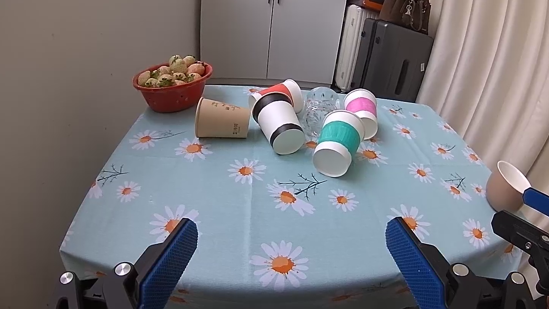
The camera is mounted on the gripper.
Question: How wide do my fingers need to spread to hold the teal-banded cup at (341, 134), in centimetres?
Answer: approx. 5.9 centimetres

Question: For a two-finger grasp, how wide is the beige cup at (216, 119), in centimetres?
Answer: approx. 5.5 centimetres

Question: Estimate depth: the beige cup at (216, 119). I need it in centimetres.
Answer: approx. 35.8 centimetres

Question: depth from camera for the teal-banded cup at (341, 134)
I need it in centimetres.
Answer: approx. 33.7 centimetres

Question: Calculate the distance from the teal-banded cup at (341, 134) to the beige cup at (216, 119). I need it in centimetres.
Answer: approx. 19.5 centimetres

